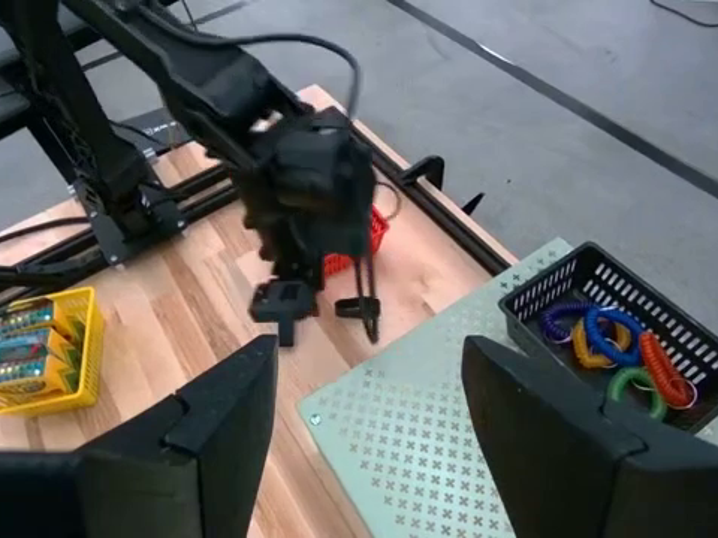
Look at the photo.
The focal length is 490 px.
How long would a straight line from pixel (x=519, y=487) to pixel (x=678, y=386) be (cm)? 40
So how far away from us is pixel (x=359, y=108) in this picture (cm)? 228
How much farther away does pixel (x=700, y=67) sit than pixel (x=519, y=487) (cm)? 222
i need the depth for pixel (x=587, y=359)
(in cm) 42
quick q: pixel (x=53, y=292) farther from cam than pixel (x=678, y=386)? Return a boolean. true
Distance of pixel (x=561, y=67) from the lens (cm)? 236
